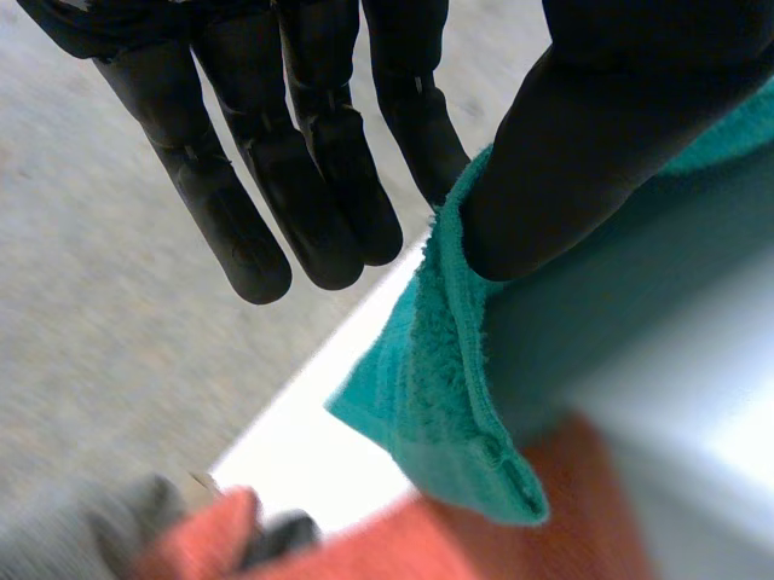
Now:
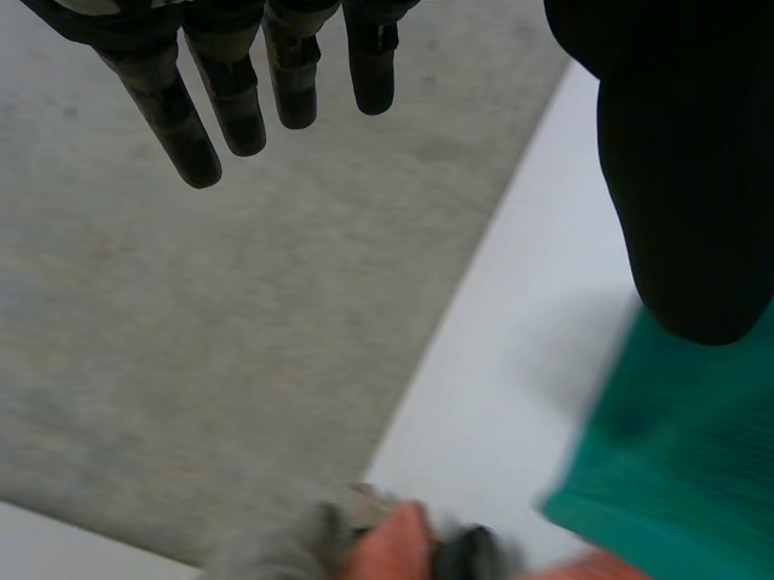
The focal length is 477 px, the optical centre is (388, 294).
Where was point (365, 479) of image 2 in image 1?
[208, 472]
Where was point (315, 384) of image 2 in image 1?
[186, 368]
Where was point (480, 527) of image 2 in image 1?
[305, 517]
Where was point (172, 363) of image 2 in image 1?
[37, 306]
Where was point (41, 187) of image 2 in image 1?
out of view
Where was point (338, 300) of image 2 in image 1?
[235, 292]
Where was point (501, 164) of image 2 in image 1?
[421, 215]
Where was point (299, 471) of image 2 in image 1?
[141, 453]
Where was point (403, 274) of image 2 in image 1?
[305, 286]
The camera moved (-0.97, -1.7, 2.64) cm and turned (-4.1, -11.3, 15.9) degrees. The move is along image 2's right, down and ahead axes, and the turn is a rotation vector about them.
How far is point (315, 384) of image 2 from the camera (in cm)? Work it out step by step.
Match in image 1: (186, 368)
Lens distortion: small
Without the rotation = (186, 368) rotated by (4.1, 11.3, -15.9) degrees = (311, 367)
Parallax in y = 367 - 384 = -17 px
Pixels from centre = 367 - 294 = 73 px
Depth = (focal length * move down - pixels from centre * move ahead) / parallax = (477 * (-1.7) - 73 * 2.64) / (-17) = (-810.9 - 192.72) / (-17) = -1003.62 / (-17) = 59.0 cm
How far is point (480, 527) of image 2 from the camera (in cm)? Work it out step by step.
Match in image 1: (305, 517)
Lens distortion: small
Without the rotation = (305, 517) rotated by (4.1, 11.3, -15.9) degrees = (457, 477)
Parallax in y = 477 - 527 = -50 px
Pixels from centre = 477 - 294 = 183 px
Depth = (focal length * move down - pixels from centre * move ahead) / parallax = (477 * (-1.7) - 183 * 2.64) / (-50) = (-810.9 - 483.12) / (-50) = -1294.02 / (-50) = 25.9 cm
